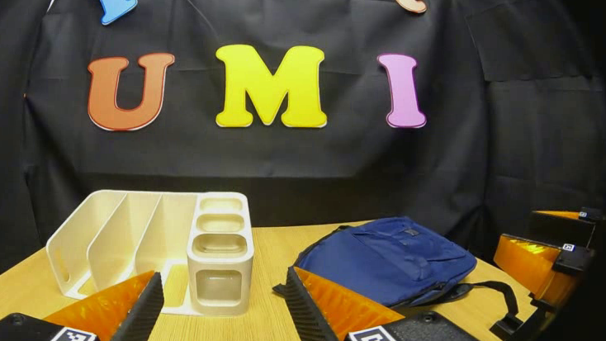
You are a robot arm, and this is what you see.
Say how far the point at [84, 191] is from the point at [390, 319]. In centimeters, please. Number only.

88.8

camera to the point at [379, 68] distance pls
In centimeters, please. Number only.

80.7

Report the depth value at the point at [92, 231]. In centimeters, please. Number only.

38.9

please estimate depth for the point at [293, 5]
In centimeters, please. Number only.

74.3

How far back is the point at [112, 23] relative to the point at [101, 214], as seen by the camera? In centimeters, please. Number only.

16.6

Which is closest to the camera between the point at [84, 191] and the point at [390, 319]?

point at [390, 319]

